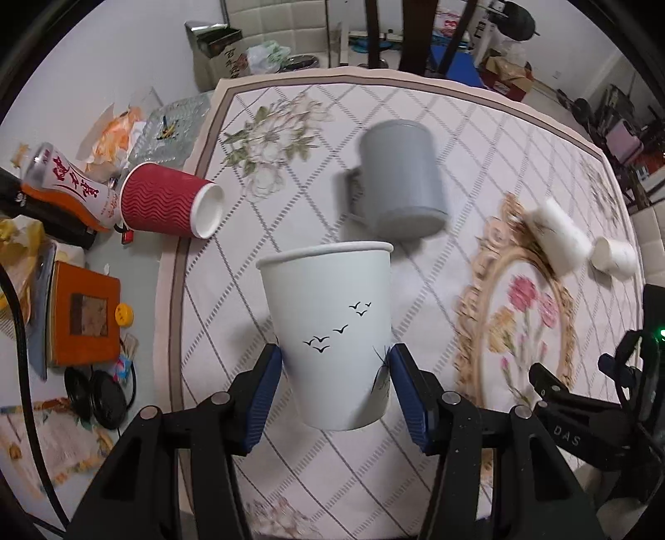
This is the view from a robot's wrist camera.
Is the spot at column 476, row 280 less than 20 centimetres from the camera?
No.
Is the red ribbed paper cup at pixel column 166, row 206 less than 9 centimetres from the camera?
No.
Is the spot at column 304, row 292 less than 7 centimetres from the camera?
No.
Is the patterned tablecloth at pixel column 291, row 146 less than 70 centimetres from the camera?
Yes.
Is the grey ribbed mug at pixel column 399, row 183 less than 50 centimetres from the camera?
Yes.
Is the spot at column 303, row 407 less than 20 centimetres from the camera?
Yes.
